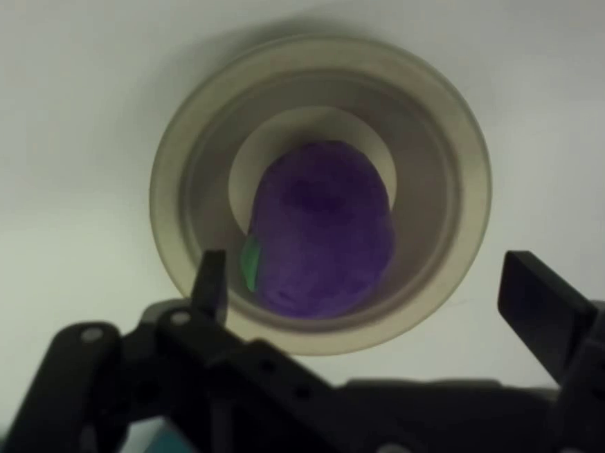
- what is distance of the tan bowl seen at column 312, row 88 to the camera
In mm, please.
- 245 mm.
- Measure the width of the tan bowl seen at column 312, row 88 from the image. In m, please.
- 0.160 m.
